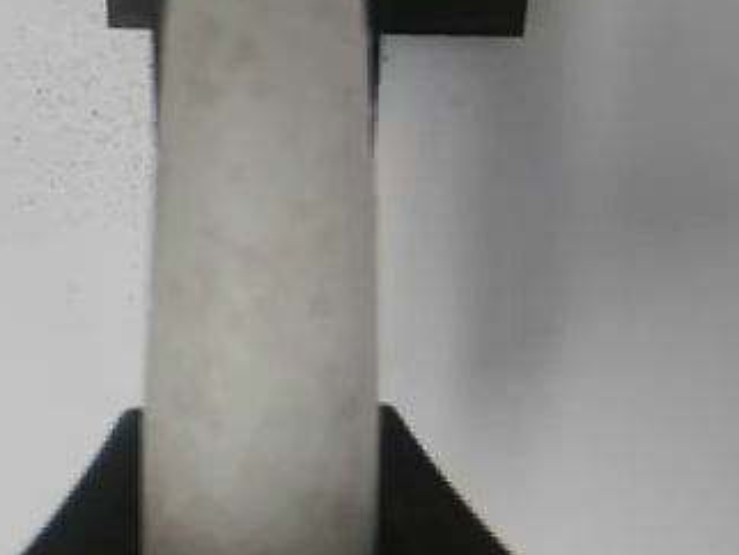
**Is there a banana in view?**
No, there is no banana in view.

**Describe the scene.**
A long, pale grey, bar-like thing runs vertically through the photo, blurry and close to the camera. Black shapes show on both sides of it at the bottom, and a black straight-edged shape is at the top. The background is a plain white to grey surface with small dark specks on the left and soft shadows on the right.

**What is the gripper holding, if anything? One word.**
Unclear

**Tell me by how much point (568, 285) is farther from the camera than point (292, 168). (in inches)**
6.2 inches.

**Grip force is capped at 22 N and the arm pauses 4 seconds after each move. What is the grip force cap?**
22 N

